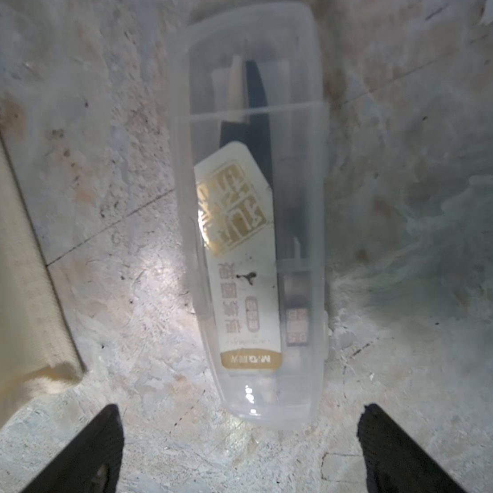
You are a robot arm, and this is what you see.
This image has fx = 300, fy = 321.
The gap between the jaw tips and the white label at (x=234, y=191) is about 6.8 centimetres.
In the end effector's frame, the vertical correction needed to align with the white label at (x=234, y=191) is 6.3 centimetres up.
